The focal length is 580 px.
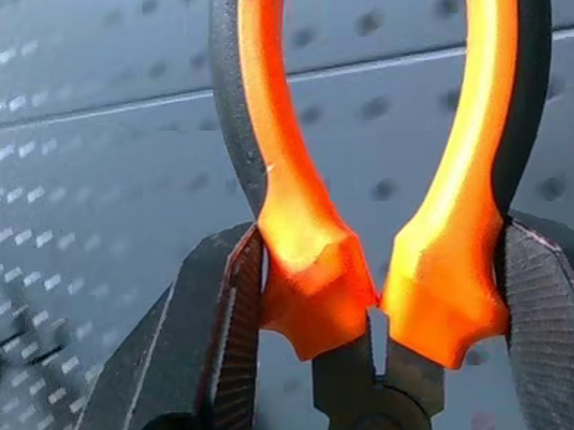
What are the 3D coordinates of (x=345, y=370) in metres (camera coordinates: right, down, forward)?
(0.009, 0.024, 0.089)

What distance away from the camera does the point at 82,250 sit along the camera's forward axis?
0.288m

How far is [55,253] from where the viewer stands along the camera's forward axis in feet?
1.004

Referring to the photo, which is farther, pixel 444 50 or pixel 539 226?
pixel 444 50

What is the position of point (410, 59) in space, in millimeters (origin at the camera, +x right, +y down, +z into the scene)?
(35, -44, 160)

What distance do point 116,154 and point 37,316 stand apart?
133 mm

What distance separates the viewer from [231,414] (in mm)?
71

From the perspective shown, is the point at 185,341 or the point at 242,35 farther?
the point at 242,35

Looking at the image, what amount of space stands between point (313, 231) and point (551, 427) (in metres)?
0.042

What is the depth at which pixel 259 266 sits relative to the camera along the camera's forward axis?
0.295ft

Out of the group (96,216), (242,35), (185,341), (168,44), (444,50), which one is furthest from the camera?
(96,216)

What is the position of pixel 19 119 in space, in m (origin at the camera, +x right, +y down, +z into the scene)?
(-0.136, -0.049, 0.302)

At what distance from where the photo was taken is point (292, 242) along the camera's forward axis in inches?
3.46

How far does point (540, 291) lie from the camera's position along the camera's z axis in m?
0.076

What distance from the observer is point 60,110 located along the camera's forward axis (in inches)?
10.81

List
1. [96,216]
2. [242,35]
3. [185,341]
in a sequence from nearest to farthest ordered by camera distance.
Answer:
[185,341] < [242,35] < [96,216]

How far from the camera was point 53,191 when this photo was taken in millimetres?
294

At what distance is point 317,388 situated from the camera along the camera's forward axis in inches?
3.56

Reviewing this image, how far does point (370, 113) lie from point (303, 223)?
3.66 inches

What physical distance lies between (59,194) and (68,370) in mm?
102

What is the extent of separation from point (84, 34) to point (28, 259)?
0.455ft

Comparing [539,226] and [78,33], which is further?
[78,33]

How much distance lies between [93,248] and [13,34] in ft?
0.368
